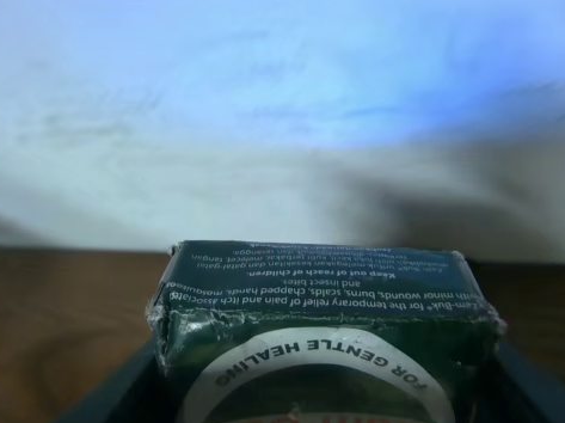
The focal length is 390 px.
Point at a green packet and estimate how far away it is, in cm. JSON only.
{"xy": [323, 337], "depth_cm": 6.6}
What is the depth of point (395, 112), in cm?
16.6
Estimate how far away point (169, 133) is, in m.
0.204
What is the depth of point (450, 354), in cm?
6.7
